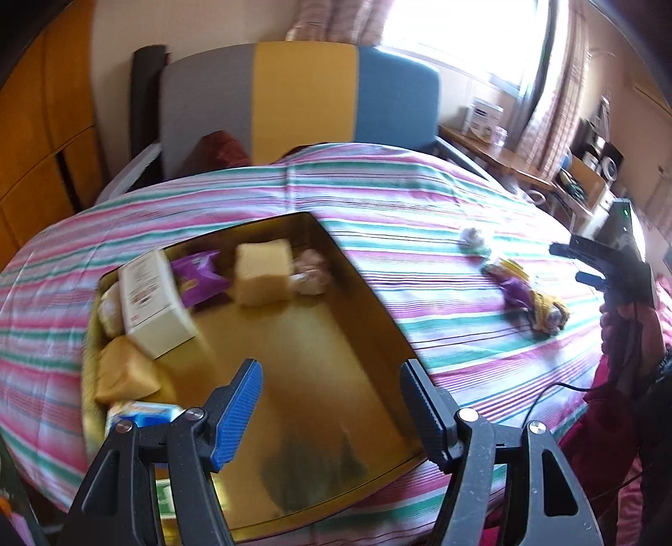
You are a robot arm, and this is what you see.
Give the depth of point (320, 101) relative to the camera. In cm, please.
74.1
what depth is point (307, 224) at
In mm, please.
302
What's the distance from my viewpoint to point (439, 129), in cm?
107.8
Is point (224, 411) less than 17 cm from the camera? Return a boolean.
True
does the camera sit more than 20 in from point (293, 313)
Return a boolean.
False
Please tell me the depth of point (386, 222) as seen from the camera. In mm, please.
395
